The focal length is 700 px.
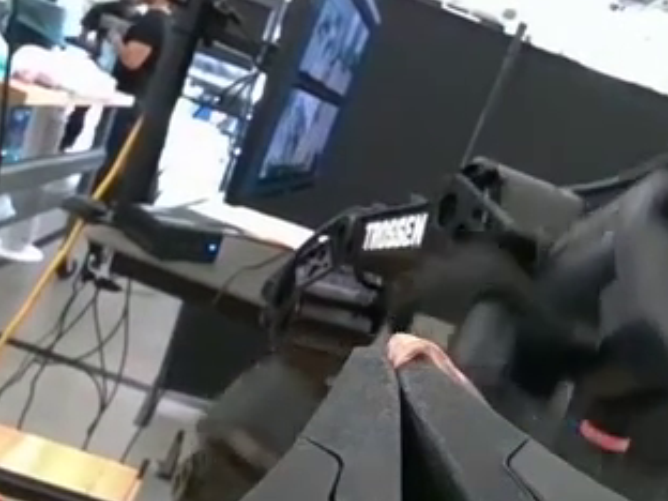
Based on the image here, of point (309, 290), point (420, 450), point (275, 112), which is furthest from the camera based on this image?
point (275, 112)

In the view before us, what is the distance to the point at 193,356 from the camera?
263.0cm

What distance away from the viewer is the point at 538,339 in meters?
0.282

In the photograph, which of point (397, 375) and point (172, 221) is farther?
point (172, 221)

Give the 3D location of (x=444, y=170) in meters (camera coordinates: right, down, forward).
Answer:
(0.398, -0.289, 2.522)

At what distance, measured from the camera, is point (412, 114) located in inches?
98.30

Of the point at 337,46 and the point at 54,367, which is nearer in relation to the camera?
the point at 337,46

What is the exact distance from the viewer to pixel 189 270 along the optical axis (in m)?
1.067

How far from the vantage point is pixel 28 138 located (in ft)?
9.084

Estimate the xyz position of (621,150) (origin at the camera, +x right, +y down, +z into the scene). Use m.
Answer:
(1.033, -0.357, 2.493)

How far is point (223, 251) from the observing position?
3.850 ft

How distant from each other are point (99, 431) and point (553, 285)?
236.9 cm

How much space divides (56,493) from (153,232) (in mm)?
420

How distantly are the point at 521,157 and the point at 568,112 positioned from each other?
22.7cm

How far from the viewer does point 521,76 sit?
2472mm

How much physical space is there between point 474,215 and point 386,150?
7.255 ft

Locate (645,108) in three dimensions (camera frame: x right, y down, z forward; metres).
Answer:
(1.109, -0.506, 2.474)

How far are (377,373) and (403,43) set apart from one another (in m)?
2.500

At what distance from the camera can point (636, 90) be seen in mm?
2467

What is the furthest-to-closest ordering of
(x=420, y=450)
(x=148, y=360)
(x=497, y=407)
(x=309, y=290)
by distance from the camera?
(x=148, y=360) > (x=309, y=290) > (x=497, y=407) > (x=420, y=450)

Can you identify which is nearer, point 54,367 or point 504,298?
point 504,298

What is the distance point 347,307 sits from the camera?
0.539 m

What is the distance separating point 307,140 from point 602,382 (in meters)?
1.094
